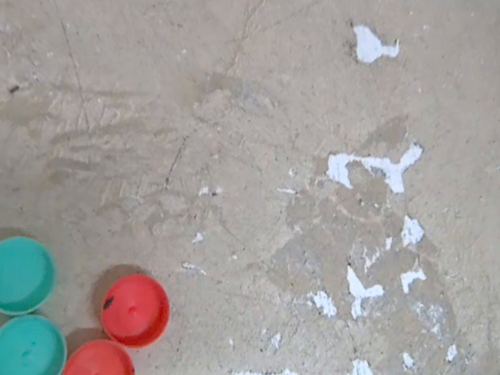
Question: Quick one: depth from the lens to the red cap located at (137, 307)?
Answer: 0.206m, roughly.

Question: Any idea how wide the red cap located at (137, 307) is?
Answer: 0.026m wide.

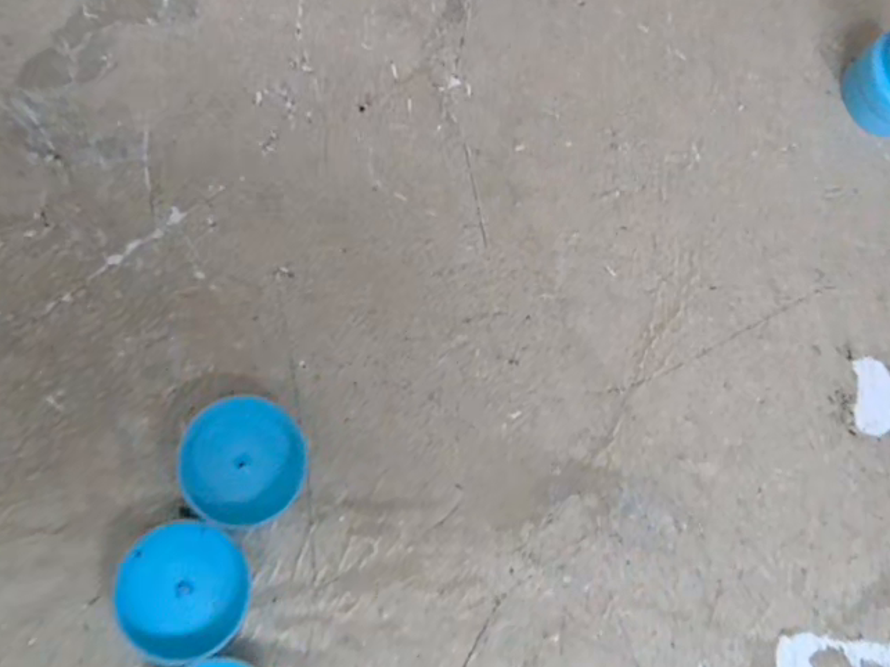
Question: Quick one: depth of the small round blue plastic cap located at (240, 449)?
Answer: 0.200m, roughly.

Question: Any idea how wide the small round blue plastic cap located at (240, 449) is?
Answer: 0.026m wide.

